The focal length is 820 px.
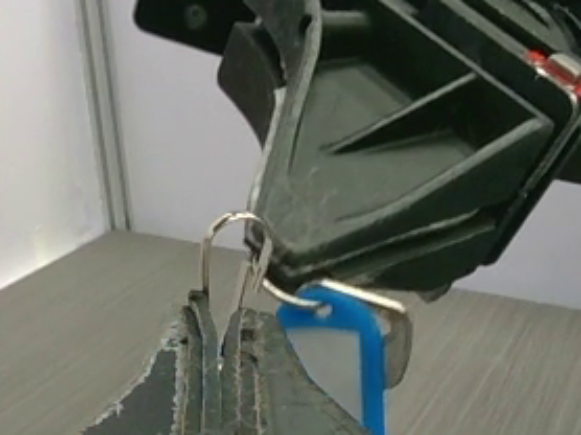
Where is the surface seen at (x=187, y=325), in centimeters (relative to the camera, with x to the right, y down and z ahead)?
(-1.7, 1.7, 13.0)

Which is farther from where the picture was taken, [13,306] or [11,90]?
[11,90]

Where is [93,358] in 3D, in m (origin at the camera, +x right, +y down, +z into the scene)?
(-0.188, 0.134, 0.771)

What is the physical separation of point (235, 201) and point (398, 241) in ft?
2.79

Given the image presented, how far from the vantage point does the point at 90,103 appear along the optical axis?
106.2cm

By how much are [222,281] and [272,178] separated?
76.6 centimetres

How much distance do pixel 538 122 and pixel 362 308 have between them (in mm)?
72

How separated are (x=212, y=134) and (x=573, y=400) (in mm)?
531

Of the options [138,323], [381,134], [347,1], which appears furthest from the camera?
[138,323]

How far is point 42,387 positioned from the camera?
28.39 inches

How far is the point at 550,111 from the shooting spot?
0.20 m

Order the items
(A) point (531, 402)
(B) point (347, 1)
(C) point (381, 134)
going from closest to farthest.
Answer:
1. (C) point (381, 134)
2. (B) point (347, 1)
3. (A) point (531, 402)

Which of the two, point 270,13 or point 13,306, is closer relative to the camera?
point 270,13

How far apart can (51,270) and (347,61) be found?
822mm

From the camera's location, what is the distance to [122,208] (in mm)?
1111

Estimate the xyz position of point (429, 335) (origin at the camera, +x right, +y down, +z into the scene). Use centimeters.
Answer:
(13.1, 11.2, 78.3)

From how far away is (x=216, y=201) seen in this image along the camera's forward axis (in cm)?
103.9

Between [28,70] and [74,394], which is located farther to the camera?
[28,70]

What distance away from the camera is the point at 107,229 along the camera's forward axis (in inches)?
43.76

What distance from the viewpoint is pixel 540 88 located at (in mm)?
199

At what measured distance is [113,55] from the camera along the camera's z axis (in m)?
1.04

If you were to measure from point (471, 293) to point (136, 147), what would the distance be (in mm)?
476

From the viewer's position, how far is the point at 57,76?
100.5 centimetres
